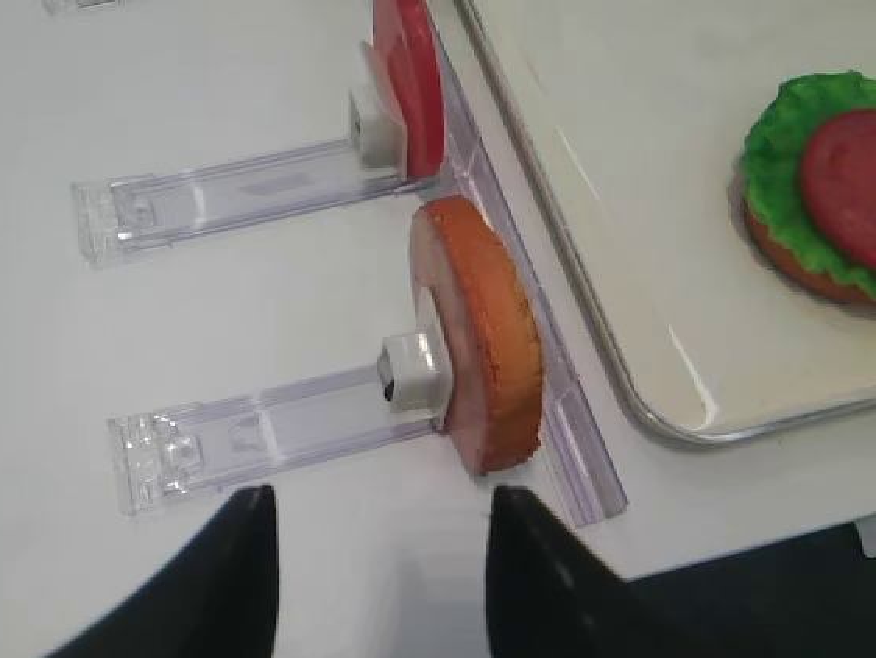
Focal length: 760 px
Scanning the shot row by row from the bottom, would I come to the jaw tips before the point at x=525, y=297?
Yes
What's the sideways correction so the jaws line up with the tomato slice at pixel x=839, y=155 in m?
0.195 meters right
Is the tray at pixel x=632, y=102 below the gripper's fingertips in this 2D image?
No
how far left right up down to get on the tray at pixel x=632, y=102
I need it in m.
0.124 meters right and 0.041 meters up
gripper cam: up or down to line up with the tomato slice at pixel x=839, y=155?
Up
